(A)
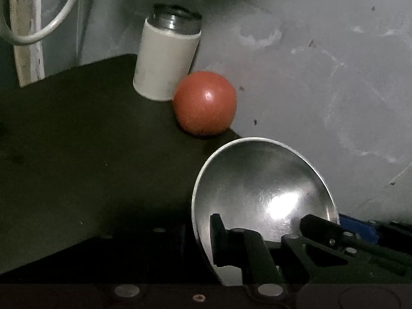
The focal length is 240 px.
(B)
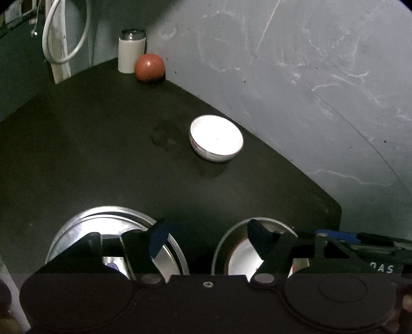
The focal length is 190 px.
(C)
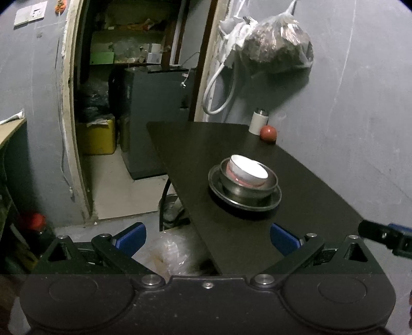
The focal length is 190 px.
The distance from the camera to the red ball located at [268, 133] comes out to 72.4 centimeters.
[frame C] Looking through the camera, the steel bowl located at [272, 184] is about 39.5 centimeters away.
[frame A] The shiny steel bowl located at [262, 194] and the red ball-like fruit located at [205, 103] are 10.6 centimeters apart.
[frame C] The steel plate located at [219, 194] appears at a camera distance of 36.4 centimeters.
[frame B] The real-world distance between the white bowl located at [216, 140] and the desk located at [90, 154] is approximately 20.7 centimeters.
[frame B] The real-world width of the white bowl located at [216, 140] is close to 8.8 centimeters.
